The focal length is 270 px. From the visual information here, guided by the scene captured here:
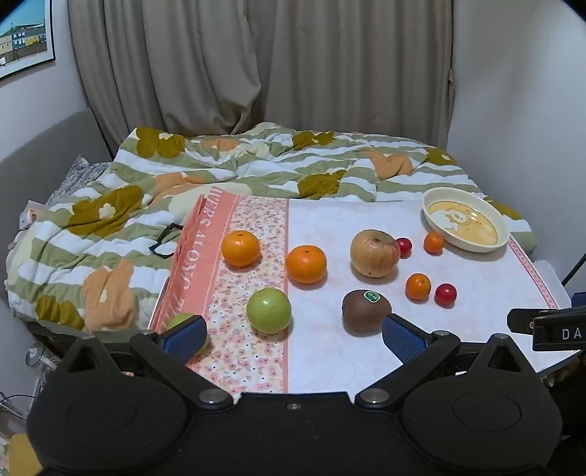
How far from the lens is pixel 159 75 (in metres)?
1.09

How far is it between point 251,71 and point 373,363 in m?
1.38

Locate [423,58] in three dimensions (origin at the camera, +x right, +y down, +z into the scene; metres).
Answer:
(0.736, -1.120, 1.116)

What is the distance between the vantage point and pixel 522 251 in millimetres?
408

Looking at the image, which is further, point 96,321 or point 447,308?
point 96,321

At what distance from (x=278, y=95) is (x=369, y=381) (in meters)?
1.48

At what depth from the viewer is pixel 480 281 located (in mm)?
375

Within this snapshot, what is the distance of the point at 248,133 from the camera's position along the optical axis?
4.358ft

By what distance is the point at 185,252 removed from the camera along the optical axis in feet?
1.40

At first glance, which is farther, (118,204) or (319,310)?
(118,204)

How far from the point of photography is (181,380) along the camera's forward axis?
6.4 cm

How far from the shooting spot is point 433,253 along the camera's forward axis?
1.397 ft

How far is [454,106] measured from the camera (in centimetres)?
117.7

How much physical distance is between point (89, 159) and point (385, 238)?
160.4 cm

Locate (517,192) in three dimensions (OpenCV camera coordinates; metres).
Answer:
(0.943, -0.269, 0.841)

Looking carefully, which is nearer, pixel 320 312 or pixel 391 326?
pixel 391 326

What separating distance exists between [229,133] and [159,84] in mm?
518
